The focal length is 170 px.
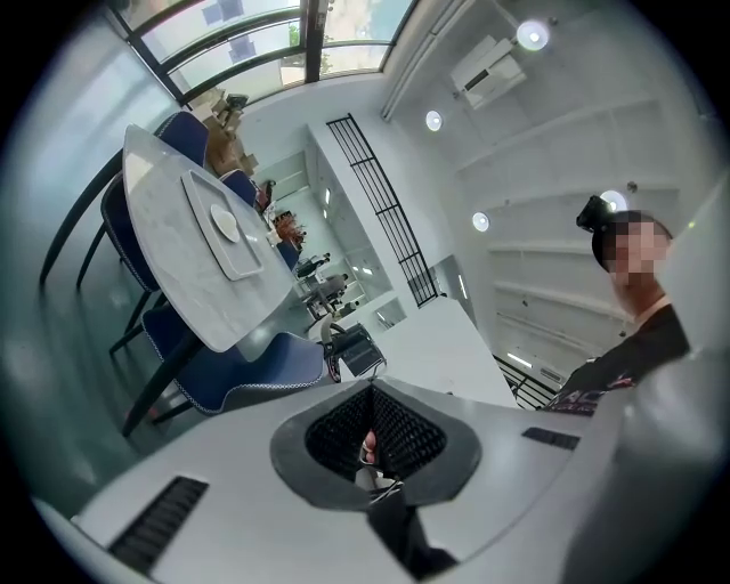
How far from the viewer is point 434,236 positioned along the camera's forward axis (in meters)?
4.699

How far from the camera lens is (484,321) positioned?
5.663m

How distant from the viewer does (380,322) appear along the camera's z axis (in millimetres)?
5496

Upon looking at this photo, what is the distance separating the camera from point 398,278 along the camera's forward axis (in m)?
4.653

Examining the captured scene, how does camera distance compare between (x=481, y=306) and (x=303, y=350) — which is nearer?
(x=303, y=350)

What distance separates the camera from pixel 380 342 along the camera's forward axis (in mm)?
4336

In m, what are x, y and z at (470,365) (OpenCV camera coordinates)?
(1.914, 1.360, 2.817)

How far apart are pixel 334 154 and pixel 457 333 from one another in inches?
205.03

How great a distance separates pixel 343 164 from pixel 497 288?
241.23 inches

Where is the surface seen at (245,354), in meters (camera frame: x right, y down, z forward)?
(-0.590, 0.293, 0.699)

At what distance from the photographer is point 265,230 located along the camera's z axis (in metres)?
1.084

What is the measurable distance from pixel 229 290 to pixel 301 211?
642.1 cm

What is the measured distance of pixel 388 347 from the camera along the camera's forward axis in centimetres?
409.9

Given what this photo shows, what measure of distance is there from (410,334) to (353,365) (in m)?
1.766

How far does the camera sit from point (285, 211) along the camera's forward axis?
218.55 inches

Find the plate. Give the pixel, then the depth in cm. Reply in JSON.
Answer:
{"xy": [227, 222], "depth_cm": 49.5}

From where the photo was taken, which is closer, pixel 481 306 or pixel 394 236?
pixel 394 236

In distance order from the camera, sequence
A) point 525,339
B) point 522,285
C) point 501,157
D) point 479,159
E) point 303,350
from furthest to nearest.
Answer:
1. point 525,339
2. point 522,285
3. point 479,159
4. point 501,157
5. point 303,350
